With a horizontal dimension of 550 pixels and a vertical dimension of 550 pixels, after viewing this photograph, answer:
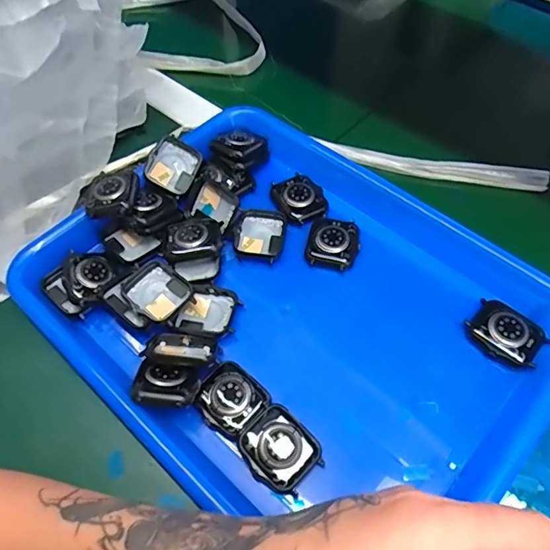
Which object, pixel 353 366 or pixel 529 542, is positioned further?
pixel 353 366

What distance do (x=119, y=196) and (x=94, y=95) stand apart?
0.099m

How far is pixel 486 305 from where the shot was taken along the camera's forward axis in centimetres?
32.9

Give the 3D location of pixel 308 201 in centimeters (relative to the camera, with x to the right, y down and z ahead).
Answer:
(2.6, -5.8, 38.1)

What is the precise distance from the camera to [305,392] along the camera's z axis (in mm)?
311

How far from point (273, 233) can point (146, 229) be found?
95 mm

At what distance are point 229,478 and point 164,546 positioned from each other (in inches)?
4.10

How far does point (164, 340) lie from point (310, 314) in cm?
10.2

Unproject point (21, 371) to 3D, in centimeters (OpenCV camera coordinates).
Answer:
(-18.8, 7.2, 35.9)

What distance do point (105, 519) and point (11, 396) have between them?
199 mm

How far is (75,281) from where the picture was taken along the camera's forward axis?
33.7 cm

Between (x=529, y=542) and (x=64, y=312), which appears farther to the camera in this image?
(x=64, y=312)

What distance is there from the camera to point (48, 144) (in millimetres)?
379

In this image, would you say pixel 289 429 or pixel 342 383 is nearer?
pixel 289 429

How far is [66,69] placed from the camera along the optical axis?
1.122 ft

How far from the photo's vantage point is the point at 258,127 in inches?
16.73

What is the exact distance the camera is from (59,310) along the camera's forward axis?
1.112ft

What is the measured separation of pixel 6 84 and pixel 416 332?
1.026 feet

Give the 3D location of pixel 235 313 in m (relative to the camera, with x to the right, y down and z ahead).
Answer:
(-0.027, 0.026, 0.334)

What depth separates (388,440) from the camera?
11.52 inches

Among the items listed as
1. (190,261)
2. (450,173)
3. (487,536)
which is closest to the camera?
(487,536)

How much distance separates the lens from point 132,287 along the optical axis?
0.336 metres

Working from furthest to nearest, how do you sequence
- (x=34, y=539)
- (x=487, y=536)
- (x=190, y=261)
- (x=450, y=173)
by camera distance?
(x=450, y=173) > (x=190, y=261) > (x=34, y=539) > (x=487, y=536)
